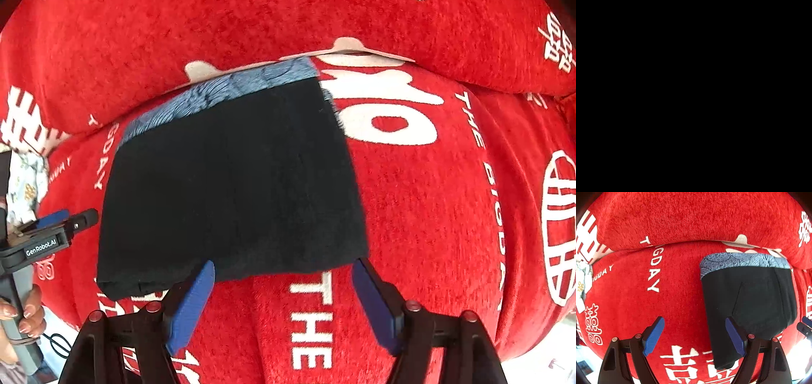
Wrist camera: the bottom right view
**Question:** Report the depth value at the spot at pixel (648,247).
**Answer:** The camera is 0.245 m from the spot at pixel (648,247).

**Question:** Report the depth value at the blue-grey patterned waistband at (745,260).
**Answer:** The camera is 0.147 m from the blue-grey patterned waistband at (745,260).

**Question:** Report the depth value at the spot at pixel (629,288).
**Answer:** The camera is 0.216 m from the spot at pixel (629,288).

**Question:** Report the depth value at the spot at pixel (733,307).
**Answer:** The camera is 0.132 m from the spot at pixel (733,307).

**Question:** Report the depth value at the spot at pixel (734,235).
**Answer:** The camera is 0.187 m from the spot at pixel (734,235).

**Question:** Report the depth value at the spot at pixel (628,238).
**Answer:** The camera is 0.176 m from the spot at pixel (628,238).

